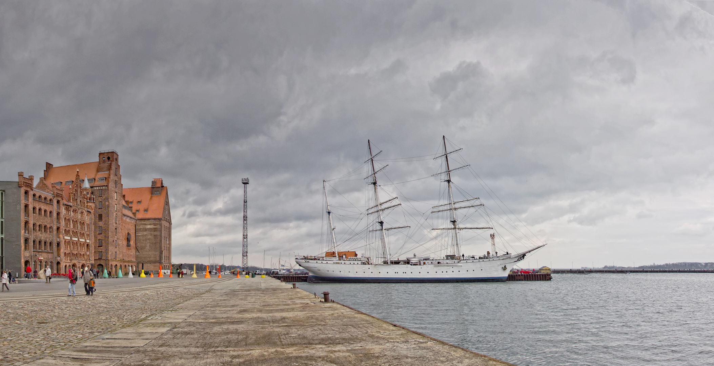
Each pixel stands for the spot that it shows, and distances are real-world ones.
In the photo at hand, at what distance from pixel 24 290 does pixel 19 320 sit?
84.8ft

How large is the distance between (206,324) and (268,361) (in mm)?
6327

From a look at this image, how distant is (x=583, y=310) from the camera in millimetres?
40156

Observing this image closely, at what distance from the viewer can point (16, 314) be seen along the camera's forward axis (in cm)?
1678

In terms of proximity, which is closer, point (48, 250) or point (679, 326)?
point (679, 326)

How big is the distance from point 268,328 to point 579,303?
141ft

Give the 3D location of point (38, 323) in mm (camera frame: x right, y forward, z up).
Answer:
(-9939, 14484, -4367)

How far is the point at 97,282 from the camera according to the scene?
55625mm

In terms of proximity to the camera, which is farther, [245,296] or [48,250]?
[48,250]

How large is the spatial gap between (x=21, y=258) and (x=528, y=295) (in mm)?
70398

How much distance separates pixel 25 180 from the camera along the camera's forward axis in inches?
2724

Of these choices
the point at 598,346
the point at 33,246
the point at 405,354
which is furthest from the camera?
the point at 33,246

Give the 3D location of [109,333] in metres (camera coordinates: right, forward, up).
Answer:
(-6.43, 12.08, -3.91)

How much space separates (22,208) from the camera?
67688 mm

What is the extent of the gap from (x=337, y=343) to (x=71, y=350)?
5520 mm

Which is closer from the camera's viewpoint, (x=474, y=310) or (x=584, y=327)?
(x=584, y=327)

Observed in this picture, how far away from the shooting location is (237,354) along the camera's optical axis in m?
9.06

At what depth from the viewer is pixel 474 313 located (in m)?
35.8

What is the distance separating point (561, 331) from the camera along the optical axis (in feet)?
89.3

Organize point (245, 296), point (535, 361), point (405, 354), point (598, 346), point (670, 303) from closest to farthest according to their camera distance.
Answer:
point (405, 354) → point (535, 361) → point (598, 346) → point (245, 296) → point (670, 303)

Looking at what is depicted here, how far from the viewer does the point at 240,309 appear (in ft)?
61.2

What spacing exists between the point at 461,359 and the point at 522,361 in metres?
11.7

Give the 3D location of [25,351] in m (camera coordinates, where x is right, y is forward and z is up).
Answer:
(-6.87, 9.62, -3.48)
